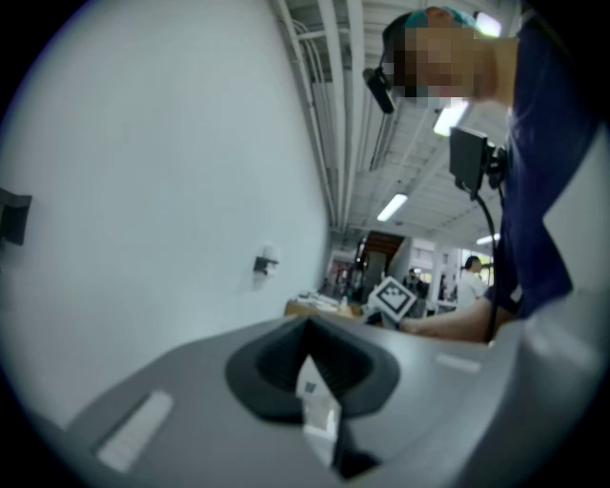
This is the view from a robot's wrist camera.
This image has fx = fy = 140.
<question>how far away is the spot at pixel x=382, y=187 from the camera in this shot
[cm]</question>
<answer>I'd estimate 239.3 centimeters.</answer>
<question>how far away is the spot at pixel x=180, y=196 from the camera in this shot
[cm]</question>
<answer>I'd estimate 36.2 centimeters.</answer>
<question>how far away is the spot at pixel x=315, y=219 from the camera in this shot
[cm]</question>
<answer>I'd estimate 221.9 centimeters.</answer>
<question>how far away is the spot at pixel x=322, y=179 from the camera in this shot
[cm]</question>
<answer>I'd estimate 220.0 centimeters.</answer>
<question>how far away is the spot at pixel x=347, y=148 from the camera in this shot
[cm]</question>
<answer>I'd estimate 149.9 centimeters.</answer>
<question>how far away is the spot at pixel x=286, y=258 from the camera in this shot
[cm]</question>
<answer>I'd estimate 137.5 centimeters.</answer>
